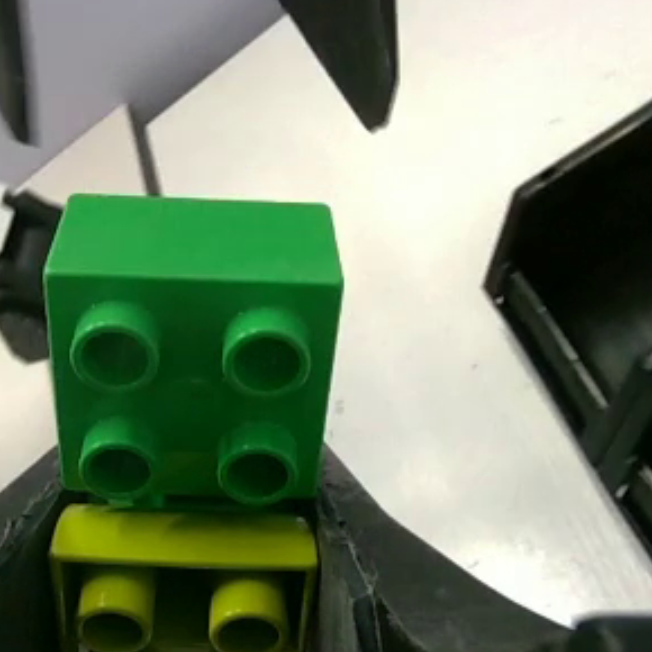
From this photo, how wide is the green brick near (192, 306), in millimeters? Roughly is fine. Answer: 31
